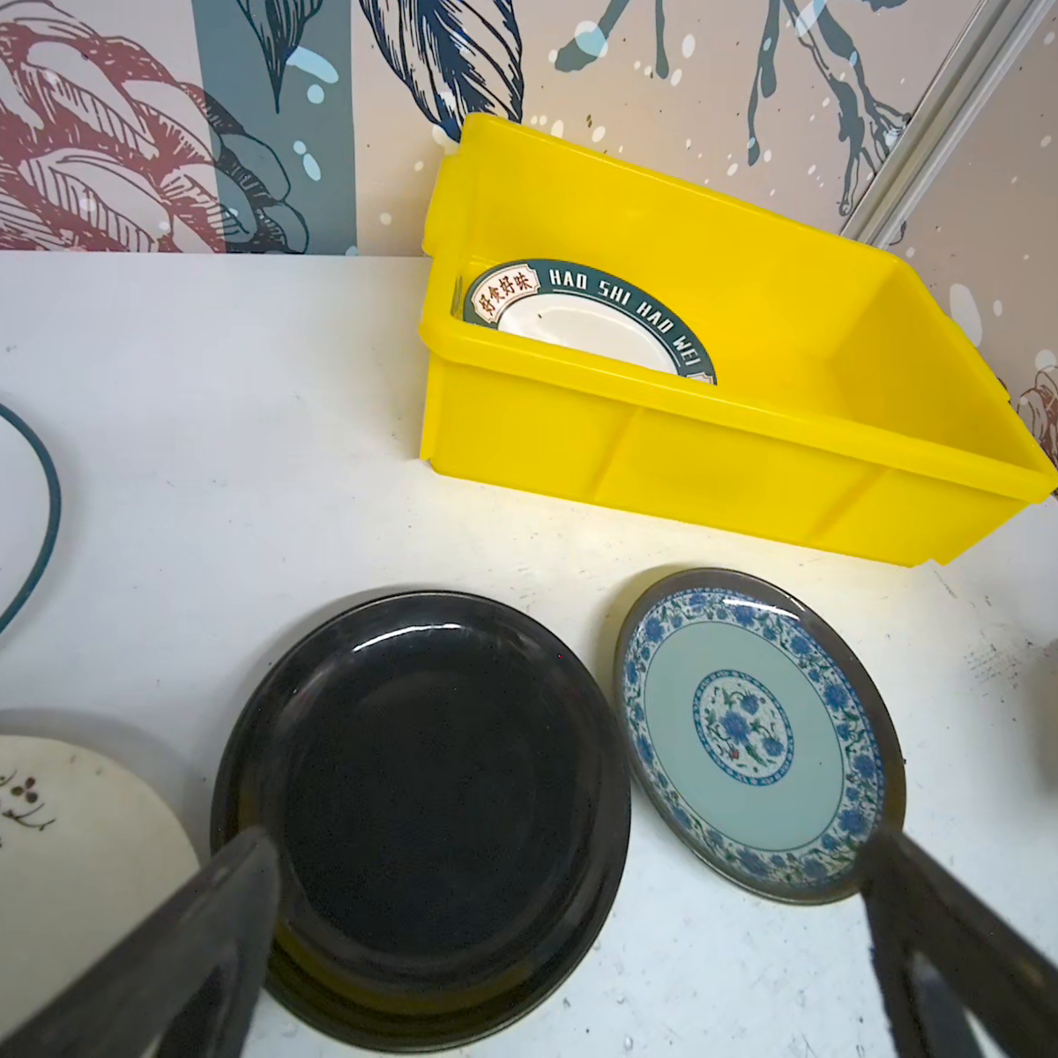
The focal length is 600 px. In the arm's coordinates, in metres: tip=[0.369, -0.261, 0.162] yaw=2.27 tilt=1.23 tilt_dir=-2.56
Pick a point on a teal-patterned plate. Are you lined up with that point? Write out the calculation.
Teal-patterned plate: at (758, 733)
Spot straight below the gripper: (435, 983)
Error right in the picture ≈ 0.146 m
Error up in the picture ≈ 0.096 m
Picture right, in the arm's axes = (cos(yaw), sin(yaw)) = (cos(2.27), sin(2.27)) = (-0.644, 0.765)
Picture up, in the arm's axes = (-sin(yaw), cos(yaw)) = (-0.765, -0.644)
Move = error right * picture right + error up * picture up = 0.146 * (-0.644, 0.765) + 0.096 * (-0.765, -0.644) = (-0.167, 0.050) m
Goal = tip + move = (0.369, -0.261) + (-0.167, 0.050) = (0.202, -0.211) m
Length of the move = sqrt((-0.167)^2 + 0.050^2) = 0.174 m
Lined up (within 0.02 m)? 0.174 >= 0.02, so no
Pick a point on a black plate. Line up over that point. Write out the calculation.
Black plate: at (428, 778)
Spot straight below the gripper: (435, 983)
Error right in the picture ≈ -0.010 m
Error up in the picture ≈ 0.062 m
Picture right, in the arm's axes = (cos(yaw), sin(yaw)) = (cos(2.27), sin(2.27)) = (-0.644, 0.765)
Picture up, in the arm's axes = (-sin(yaw), cos(yaw)) = (-0.765, -0.644)
Move = error right * picture right + error up * picture up = -0.010 * (-0.644, 0.765) + 0.062 * (-0.765, -0.644) = (-0.041, -0.048) m
Goal = tip + move = (0.369, -0.261) + (-0.041, -0.048) = (0.328, -0.309) m
Length of the move = sqrt((-0.041)^2 + (-0.048)^2) = 0.063 m
Lined up before the move (within 0.02 m)? 0.063 >= 0.02, so no
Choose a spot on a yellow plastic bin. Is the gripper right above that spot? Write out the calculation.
Yellow plastic bin: at (713, 458)
Spot straight below the gripper: (435, 983)
Error right in the picture ≈ 0.114 m
Error up in the picture ≈ 0.211 m
Picture right, in the arm's axes = (cos(yaw), sin(yaw)) = (cos(2.27), sin(2.27)) = (-0.644, 0.765)
Picture up, in the arm's axes = (-sin(yaw), cos(yaw)) = (-0.765, -0.644)
Move = error right * picture right + error up * picture up = 0.114 * (-0.644, 0.765) + 0.211 * (-0.765, -0.644) = (-0.235, -0.049) m
Goal = tip + move = (0.369, -0.261) + (-0.235, -0.049) = (0.134, -0.310) m
Length of the move = sqrt((-0.235)^2 + (-0.049)^2) = 0.240 m
Lined up (within 0.02 m)? 0.240 >= 0.02, so no
